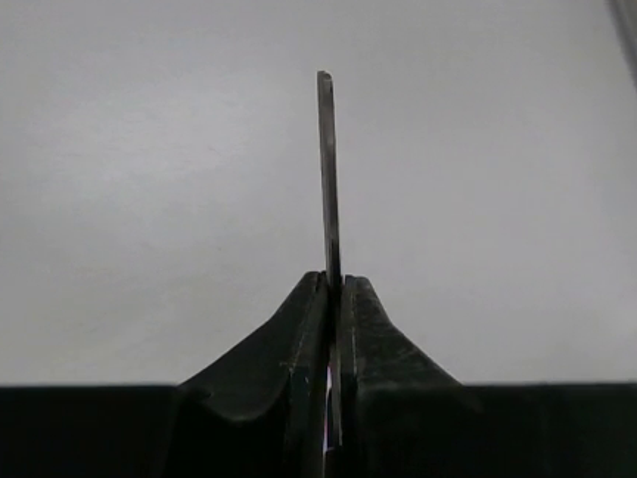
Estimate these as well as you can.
The surface at (12, 89) is at a depth of 329 millimetres.
The surface at (502, 186) is at a depth of 486 millimetres.
The surface at (533, 81) is at a depth of 522 millimetres.
The surface at (515, 214) is at a depth of 488 millimetres.
The surface at (379, 27) is at a depth of 449 millimetres.
The surface at (89, 446) is at a depth of 33 millimetres.
The camera's distance to the surface at (217, 62) comes out to 385 millimetres.
